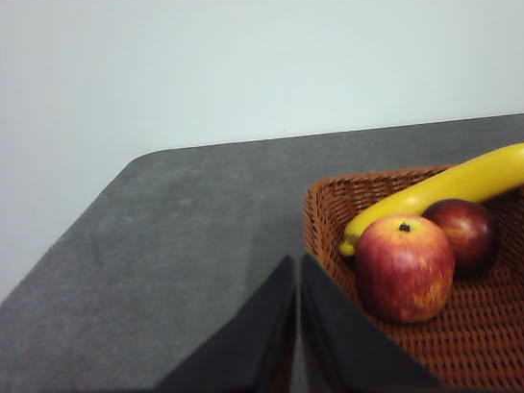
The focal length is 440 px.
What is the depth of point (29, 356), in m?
0.333
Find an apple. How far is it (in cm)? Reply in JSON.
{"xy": [403, 253], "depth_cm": 29.4}
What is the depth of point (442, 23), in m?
0.675
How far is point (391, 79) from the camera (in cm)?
70.7
